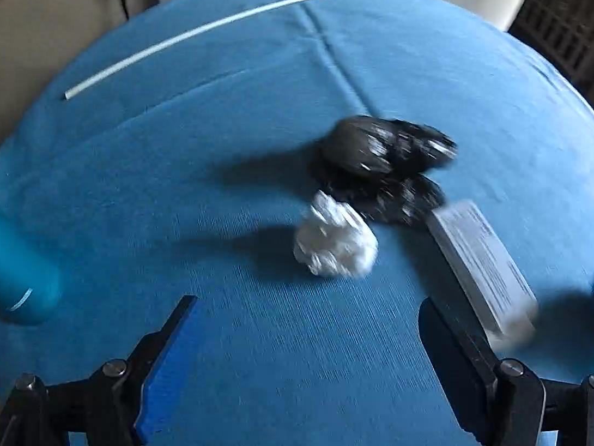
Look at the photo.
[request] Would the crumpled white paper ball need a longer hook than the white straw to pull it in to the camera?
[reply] No
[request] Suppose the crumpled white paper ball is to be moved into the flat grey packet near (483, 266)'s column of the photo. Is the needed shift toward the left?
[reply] No
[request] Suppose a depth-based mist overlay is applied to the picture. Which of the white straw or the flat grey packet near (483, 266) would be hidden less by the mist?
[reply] The flat grey packet
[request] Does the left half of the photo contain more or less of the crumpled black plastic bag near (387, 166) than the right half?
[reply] Less
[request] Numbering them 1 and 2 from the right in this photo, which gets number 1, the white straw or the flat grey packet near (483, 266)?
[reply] The flat grey packet
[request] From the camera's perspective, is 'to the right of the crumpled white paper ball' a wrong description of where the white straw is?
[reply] Yes
